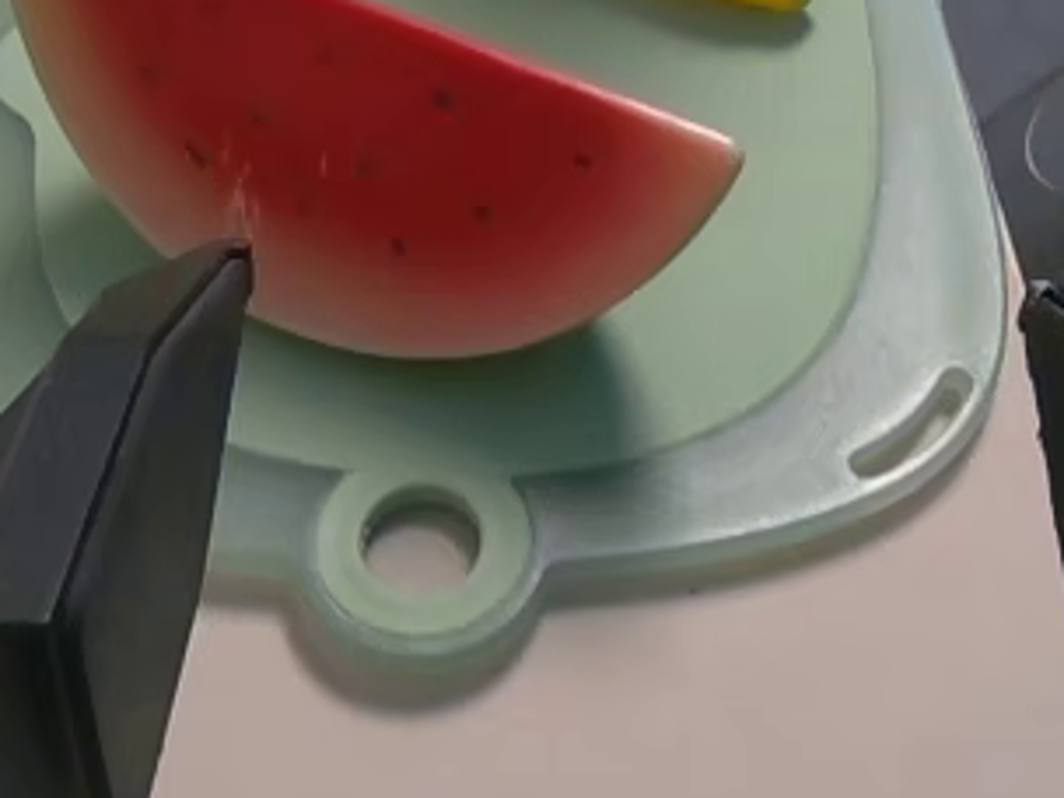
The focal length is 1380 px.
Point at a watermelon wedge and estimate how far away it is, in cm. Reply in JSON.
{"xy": [439, 197], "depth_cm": 20.3}
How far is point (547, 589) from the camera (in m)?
0.214
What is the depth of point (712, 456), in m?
0.226
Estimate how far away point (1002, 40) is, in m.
1.514
